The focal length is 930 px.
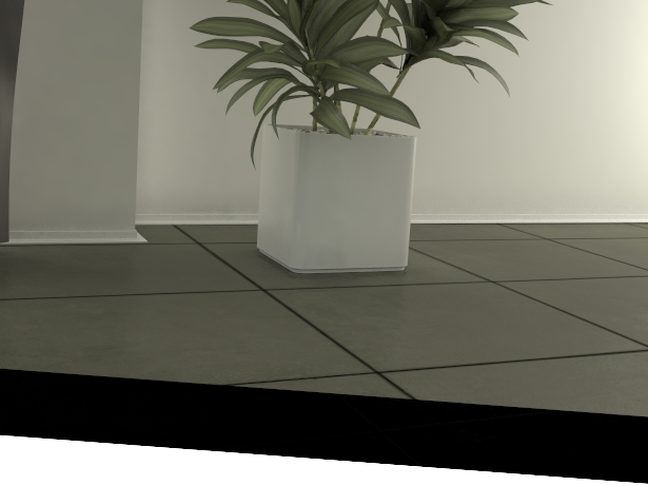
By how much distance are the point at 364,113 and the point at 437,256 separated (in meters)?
0.71

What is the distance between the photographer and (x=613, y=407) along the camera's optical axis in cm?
147

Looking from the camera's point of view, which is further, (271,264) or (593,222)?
(593,222)

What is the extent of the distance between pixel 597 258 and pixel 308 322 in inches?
50.0

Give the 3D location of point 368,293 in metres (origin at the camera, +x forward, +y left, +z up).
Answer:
(2.17, -0.10, -0.12)

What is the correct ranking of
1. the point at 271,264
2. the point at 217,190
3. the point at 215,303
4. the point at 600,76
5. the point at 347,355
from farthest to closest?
the point at 600,76 → the point at 217,190 → the point at 271,264 → the point at 215,303 → the point at 347,355

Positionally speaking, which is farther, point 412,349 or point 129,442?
point 412,349

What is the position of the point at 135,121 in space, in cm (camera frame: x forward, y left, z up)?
(260, 52, 33)

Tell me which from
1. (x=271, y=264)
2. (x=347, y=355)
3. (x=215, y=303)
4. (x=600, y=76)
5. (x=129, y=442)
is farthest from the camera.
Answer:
(x=600, y=76)

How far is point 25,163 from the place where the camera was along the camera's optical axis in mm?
2519

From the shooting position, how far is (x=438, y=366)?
1.64m

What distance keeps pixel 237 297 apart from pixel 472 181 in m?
1.55

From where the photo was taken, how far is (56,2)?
247 cm

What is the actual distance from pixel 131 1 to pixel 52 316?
3.47 feet

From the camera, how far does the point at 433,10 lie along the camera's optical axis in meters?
2.34

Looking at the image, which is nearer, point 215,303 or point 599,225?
point 215,303

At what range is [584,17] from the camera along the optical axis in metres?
3.44

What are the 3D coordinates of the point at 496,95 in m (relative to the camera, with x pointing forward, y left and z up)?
(3.36, -0.63, 0.54)

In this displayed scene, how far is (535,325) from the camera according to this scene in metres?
1.96

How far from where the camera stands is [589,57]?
348cm

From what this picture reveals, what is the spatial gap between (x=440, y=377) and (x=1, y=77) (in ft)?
4.47

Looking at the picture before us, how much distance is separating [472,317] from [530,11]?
5.72ft

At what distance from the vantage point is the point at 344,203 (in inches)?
92.5
